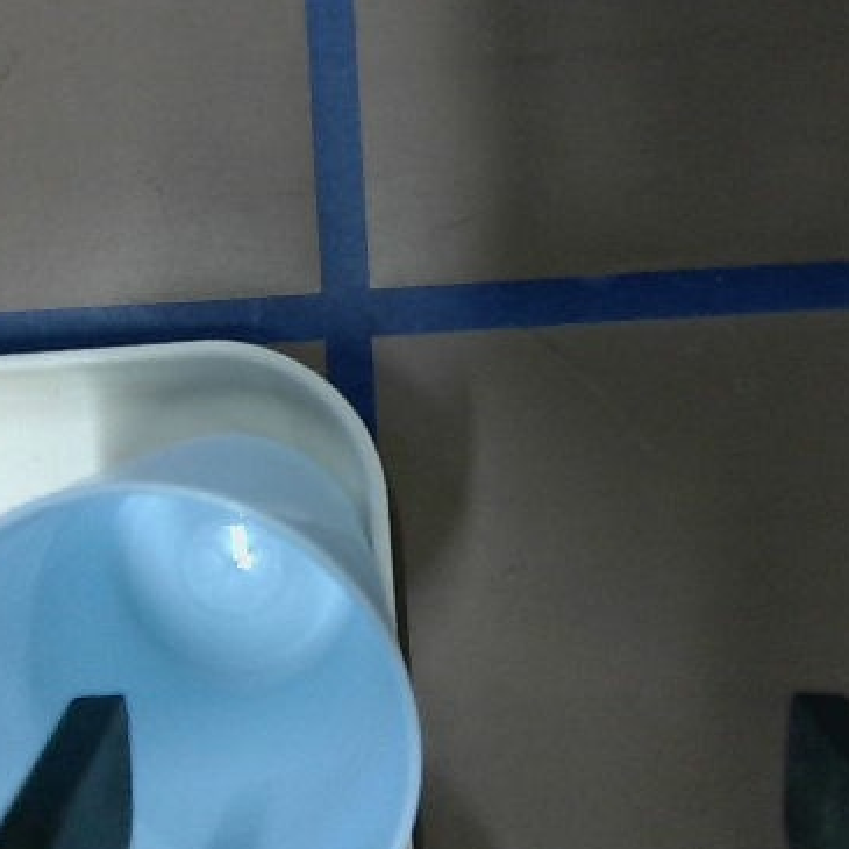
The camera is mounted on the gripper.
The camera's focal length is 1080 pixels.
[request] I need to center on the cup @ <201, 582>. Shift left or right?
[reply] Left, no doubt.
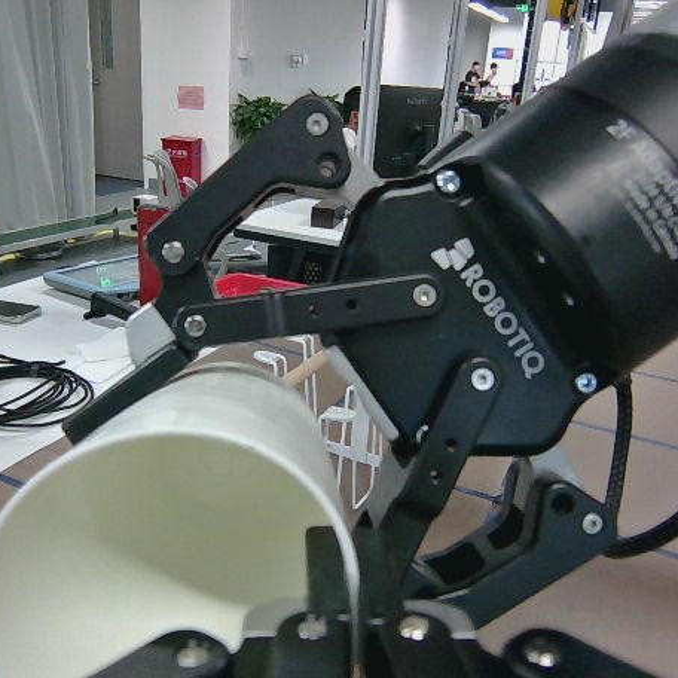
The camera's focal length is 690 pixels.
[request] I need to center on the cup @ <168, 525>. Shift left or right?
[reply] Left, no doubt.
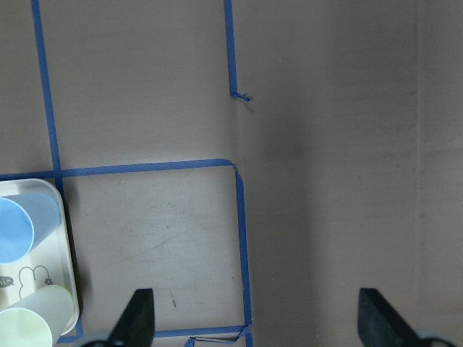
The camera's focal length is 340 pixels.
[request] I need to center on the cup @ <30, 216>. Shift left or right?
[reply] Left, no doubt.
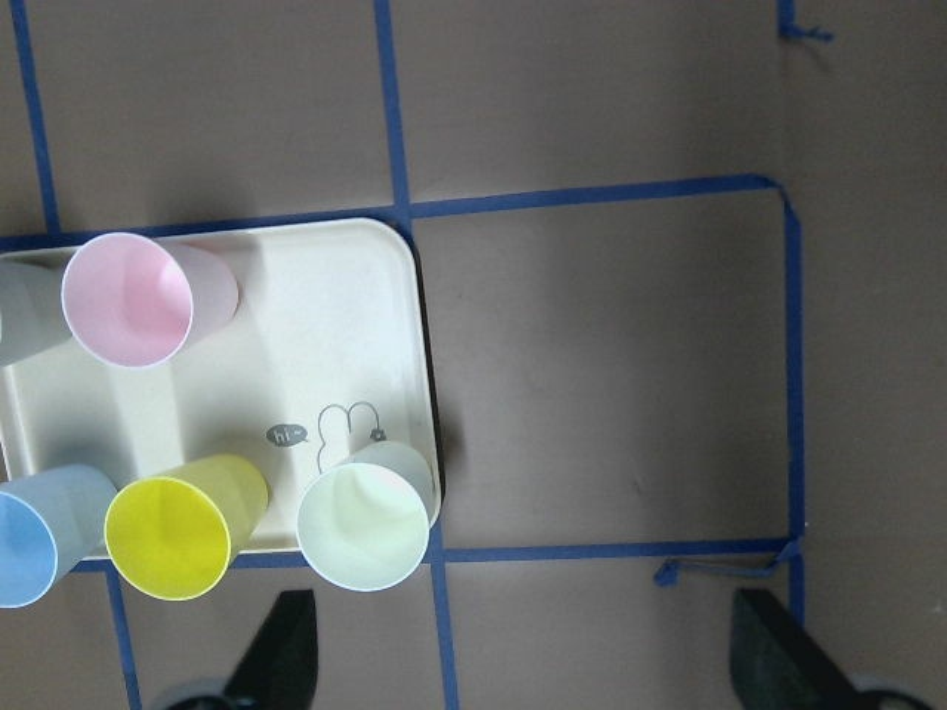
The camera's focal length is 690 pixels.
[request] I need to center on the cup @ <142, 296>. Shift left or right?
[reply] Left, no doubt.
